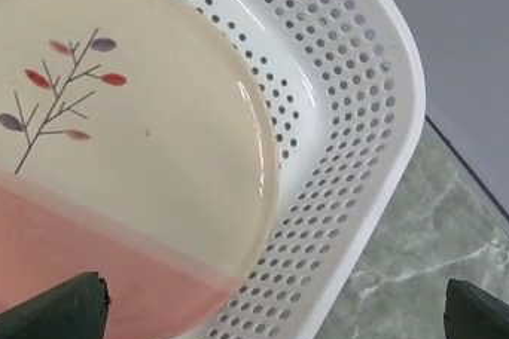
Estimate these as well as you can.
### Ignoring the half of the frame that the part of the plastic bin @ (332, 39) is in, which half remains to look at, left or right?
left

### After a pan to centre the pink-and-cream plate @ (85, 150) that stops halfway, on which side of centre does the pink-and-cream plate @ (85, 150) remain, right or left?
left

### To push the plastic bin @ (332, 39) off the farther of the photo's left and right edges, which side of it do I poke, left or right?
right

